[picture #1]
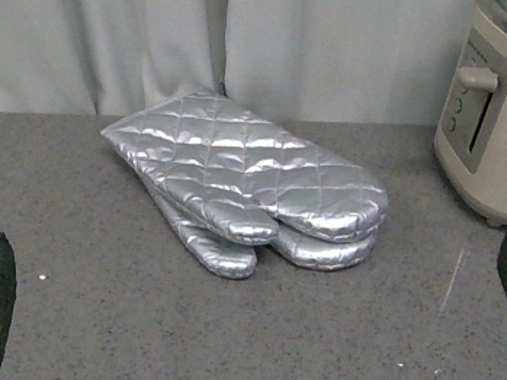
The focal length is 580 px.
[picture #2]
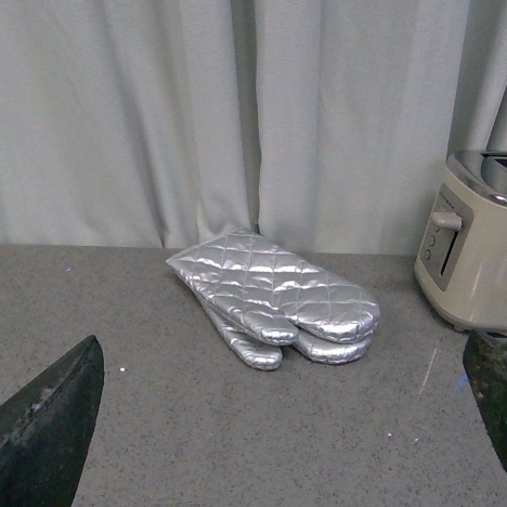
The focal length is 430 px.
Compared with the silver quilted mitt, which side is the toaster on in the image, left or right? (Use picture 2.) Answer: right
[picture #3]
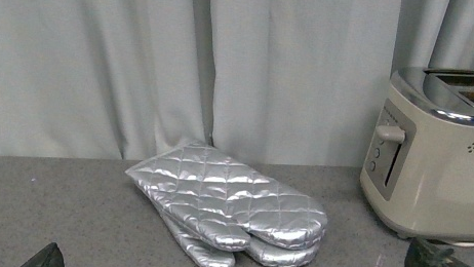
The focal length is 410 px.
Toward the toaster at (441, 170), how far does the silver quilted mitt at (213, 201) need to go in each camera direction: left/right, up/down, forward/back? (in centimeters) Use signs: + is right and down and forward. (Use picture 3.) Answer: (26.0, -4.0, -8.0)
